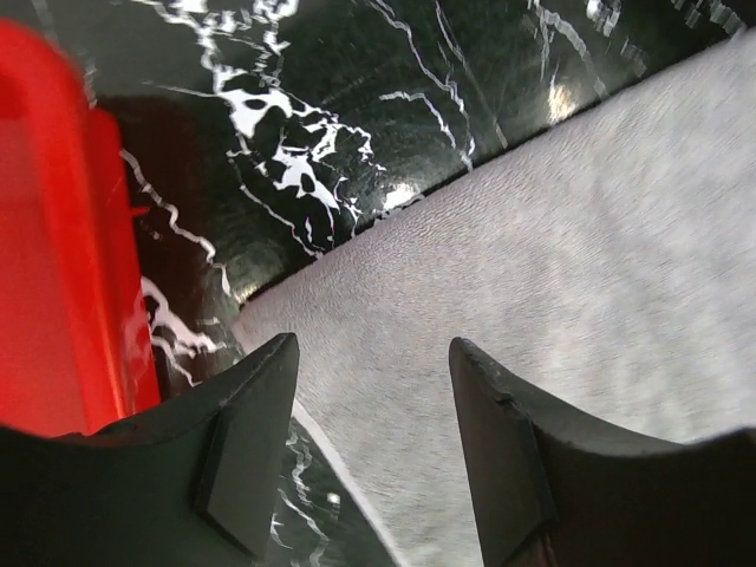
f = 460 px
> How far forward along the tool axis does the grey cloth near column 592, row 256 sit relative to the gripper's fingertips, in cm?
approximately 9.1cm
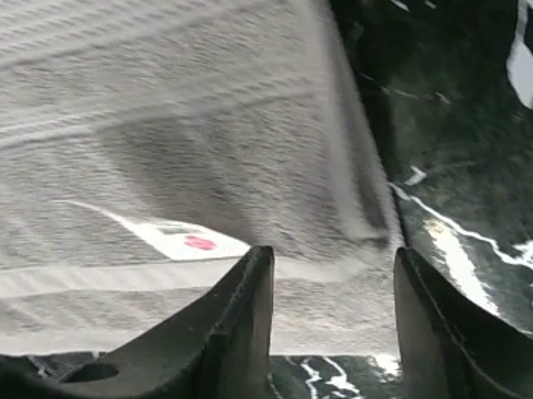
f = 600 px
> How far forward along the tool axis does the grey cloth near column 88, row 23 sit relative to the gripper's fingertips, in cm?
approximately 4.5cm
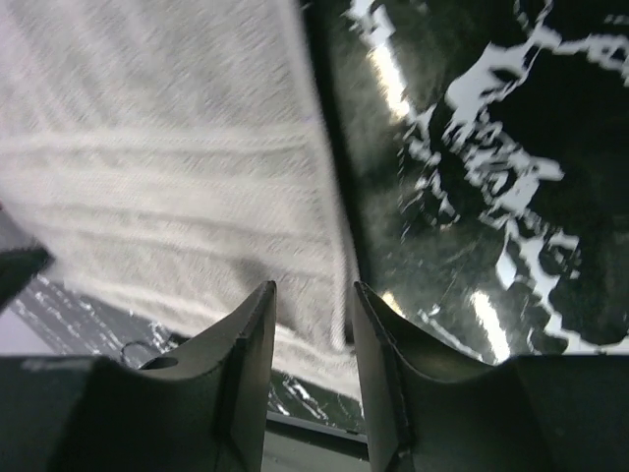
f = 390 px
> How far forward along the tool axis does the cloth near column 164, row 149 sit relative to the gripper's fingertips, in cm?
approximately 7.4cm
